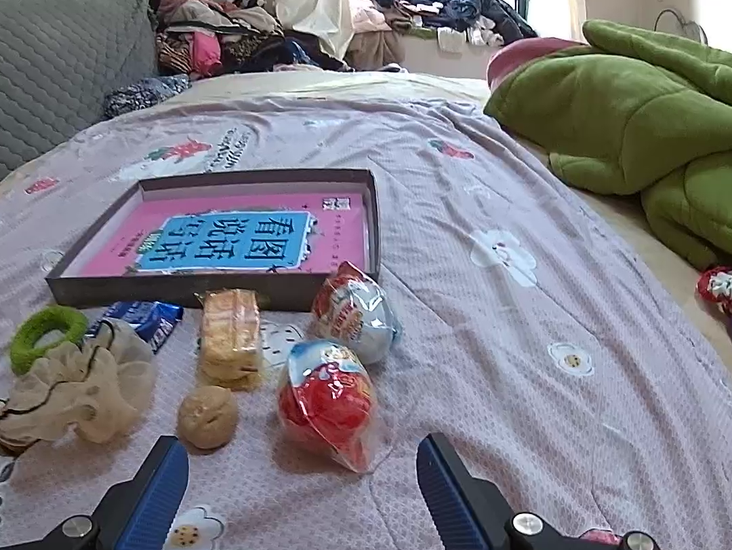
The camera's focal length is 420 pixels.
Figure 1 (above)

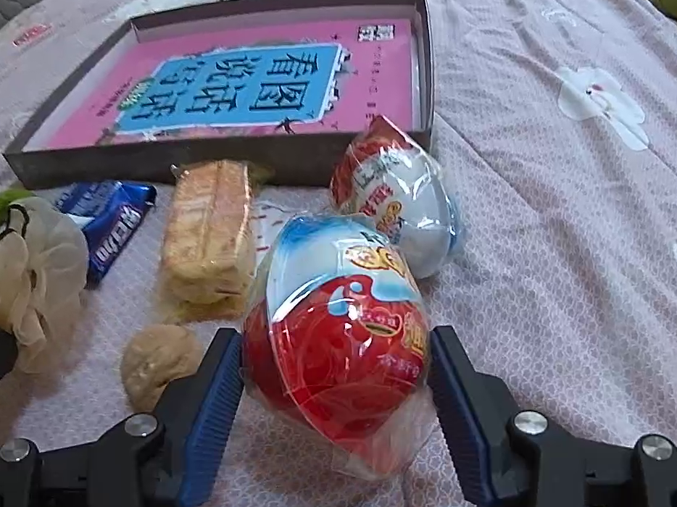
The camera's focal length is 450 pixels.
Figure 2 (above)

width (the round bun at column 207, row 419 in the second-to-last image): 3 centimetres
